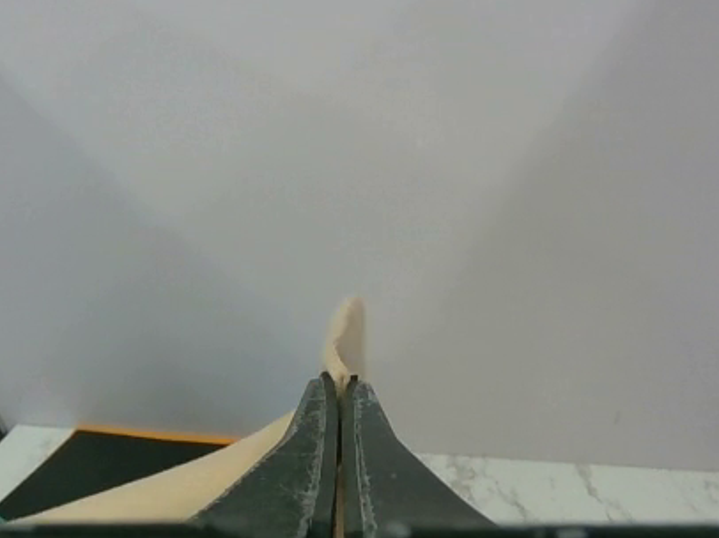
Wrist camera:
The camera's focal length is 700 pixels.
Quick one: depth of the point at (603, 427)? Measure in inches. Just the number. 34.1
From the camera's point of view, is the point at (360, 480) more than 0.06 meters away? Yes
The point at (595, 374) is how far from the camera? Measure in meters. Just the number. 0.832
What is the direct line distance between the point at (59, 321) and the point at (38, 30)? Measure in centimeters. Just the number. 41.2
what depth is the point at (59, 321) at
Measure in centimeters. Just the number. 99.6
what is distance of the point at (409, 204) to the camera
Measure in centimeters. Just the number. 78.2
